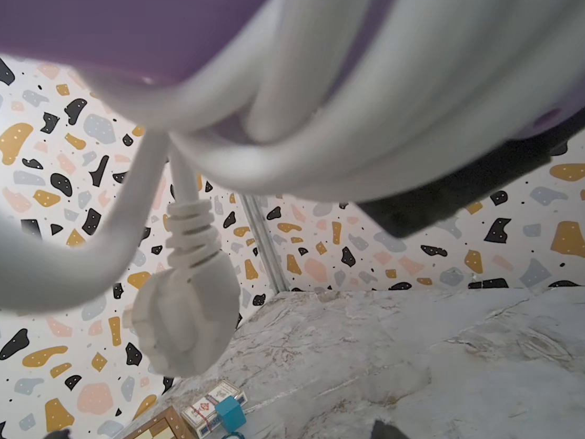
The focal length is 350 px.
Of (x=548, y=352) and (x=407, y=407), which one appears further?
(x=548, y=352)

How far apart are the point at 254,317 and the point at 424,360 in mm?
381

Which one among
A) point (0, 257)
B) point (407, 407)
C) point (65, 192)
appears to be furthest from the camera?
point (65, 192)

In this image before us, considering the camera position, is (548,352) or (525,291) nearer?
(548,352)

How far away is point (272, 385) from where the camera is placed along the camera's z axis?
1.768 ft

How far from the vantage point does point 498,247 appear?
0.656 meters

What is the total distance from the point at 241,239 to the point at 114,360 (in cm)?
38.5

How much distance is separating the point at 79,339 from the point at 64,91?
40.0 centimetres

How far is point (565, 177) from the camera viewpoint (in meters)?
0.589

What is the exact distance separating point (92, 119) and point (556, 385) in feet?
2.417

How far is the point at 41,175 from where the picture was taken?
51.2cm

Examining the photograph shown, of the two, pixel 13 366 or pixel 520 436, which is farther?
pixel 13 366

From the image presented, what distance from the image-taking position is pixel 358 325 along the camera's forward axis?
0.638 m

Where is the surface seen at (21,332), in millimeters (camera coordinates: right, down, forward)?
(-407, 159, 457)

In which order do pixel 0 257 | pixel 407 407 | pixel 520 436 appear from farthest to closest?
pixel 407 407 > pixel 520 436 > pixel 0 257

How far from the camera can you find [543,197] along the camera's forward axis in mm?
609

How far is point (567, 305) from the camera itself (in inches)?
21.26

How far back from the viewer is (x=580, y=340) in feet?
1.550

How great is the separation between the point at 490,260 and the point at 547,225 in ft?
0.303

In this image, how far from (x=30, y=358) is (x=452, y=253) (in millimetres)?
724

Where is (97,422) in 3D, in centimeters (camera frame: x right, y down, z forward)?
(-32.5, 31.8, 52.1)

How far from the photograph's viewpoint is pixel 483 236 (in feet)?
2.174

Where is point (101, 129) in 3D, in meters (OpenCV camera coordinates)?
(-0.354, -0.155, 0.608)
